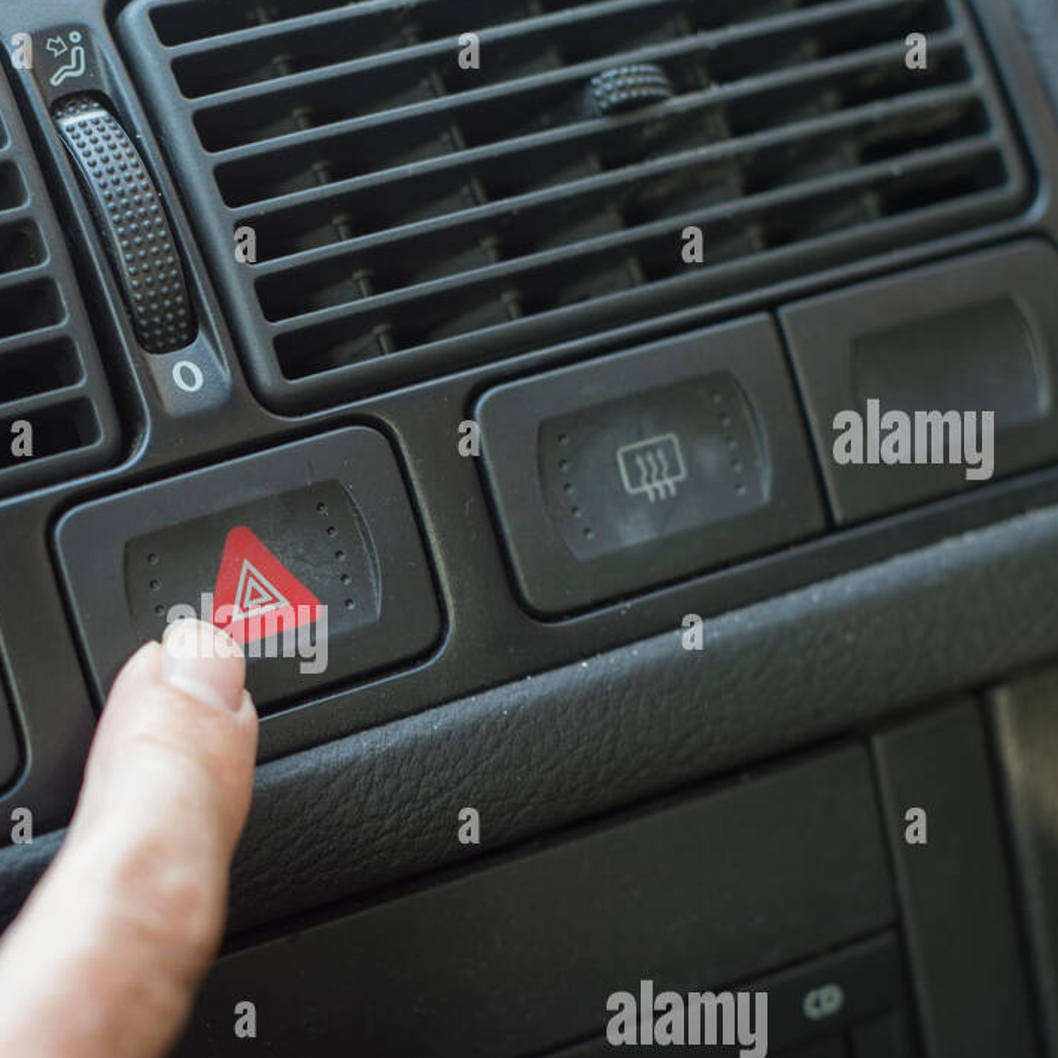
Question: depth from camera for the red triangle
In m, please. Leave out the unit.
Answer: 0.316

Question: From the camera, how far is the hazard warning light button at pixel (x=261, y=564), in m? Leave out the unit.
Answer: 0.317

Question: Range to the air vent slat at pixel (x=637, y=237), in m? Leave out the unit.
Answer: 0.332

